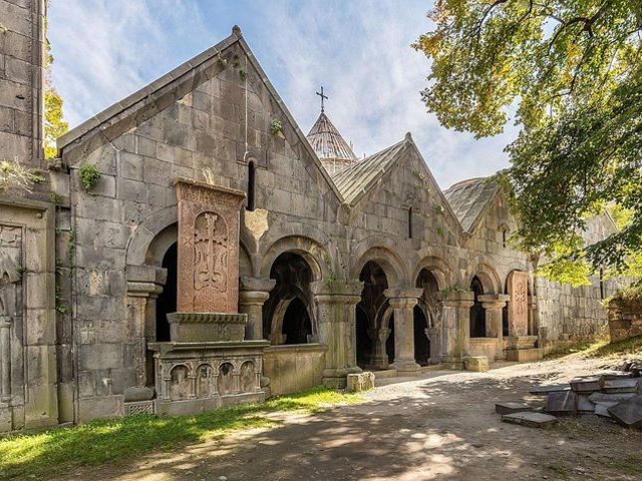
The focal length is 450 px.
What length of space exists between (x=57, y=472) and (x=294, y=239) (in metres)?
5.84

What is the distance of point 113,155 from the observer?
7.15m

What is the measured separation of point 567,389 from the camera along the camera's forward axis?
741cm

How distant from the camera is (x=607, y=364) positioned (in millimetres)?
11831

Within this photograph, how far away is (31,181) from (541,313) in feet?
50.3

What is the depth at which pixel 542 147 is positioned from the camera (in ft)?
33.9

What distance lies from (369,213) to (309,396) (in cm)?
458

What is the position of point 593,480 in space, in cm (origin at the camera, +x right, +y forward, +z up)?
(256, 429, -226)

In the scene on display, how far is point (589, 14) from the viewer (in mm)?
9701

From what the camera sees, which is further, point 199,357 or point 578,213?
point 578,213

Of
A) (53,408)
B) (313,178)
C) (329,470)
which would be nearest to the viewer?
(329,470)

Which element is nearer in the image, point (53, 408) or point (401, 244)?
point (53, 408)

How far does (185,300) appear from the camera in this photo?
286 inches

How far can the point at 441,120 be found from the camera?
1135 centimetres

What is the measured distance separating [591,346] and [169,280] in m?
15.1

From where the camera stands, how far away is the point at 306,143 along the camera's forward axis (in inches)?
390

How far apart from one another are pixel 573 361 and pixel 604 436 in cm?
912

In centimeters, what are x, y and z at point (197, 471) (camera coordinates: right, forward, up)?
(-127, 456, -236)

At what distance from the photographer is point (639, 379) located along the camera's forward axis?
7.18 metres

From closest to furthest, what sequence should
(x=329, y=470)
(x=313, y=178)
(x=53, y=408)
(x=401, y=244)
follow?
(x=329, y=470)
(x=53, y=408)
(x=313, y=178)
(x=401, y=244)

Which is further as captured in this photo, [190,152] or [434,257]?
[434,257]

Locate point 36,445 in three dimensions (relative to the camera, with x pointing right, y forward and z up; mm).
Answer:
(-3448, 5357, -2485)

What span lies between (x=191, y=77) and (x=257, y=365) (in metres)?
5.34
